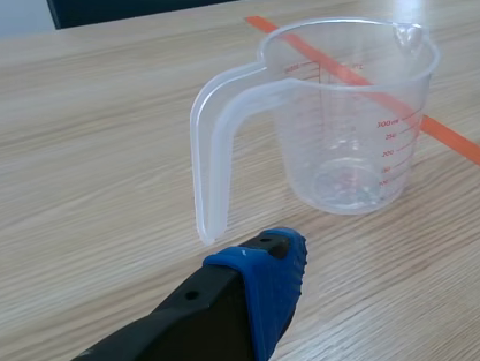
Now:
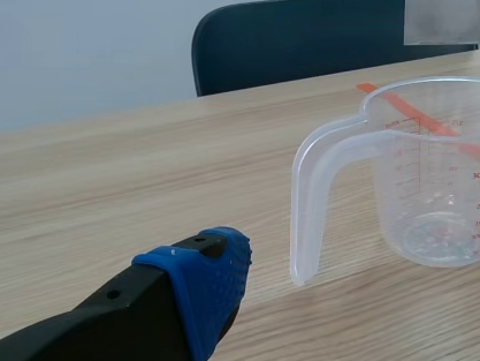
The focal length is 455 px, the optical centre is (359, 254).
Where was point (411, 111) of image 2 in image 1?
[310, 55]
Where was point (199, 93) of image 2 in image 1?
[58, 25]
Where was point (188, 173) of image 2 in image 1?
[61, 125]
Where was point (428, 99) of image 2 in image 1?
[327, 42]
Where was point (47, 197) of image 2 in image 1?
out of view
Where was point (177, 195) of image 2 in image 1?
[52, 151]
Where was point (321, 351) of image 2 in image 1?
hidden
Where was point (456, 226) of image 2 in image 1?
[363, 174]
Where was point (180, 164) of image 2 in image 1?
[48, 114]
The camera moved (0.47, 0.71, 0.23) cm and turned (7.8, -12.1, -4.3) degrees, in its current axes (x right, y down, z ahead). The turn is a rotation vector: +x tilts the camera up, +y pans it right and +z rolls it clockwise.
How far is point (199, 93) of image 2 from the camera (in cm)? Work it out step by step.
Match in image 1: (58, 25)
Lens distortion: too large to triangulate
Depth: about 62.8 cm
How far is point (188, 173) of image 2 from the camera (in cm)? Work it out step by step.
Match in image 1: (61, 125)
Lens distortion: too large to triangulate
Depth: about 38.9 cm
